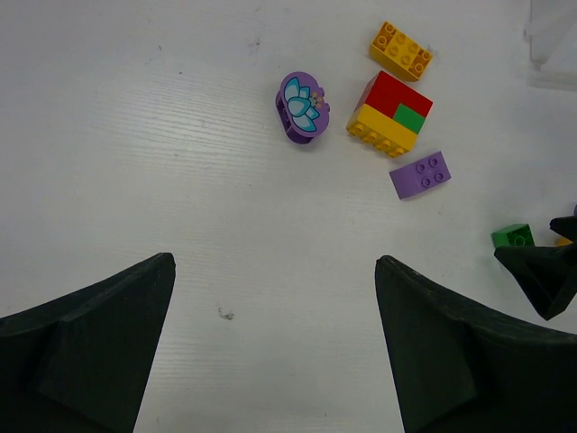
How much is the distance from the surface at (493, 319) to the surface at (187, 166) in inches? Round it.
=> 12 inches
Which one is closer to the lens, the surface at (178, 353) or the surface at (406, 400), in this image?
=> the surface at (406, 400)
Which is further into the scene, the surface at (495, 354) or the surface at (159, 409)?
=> the surface at (159, 409)
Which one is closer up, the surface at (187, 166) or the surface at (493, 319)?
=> the surface at (493, 319)
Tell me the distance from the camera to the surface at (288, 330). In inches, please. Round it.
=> 14 inches
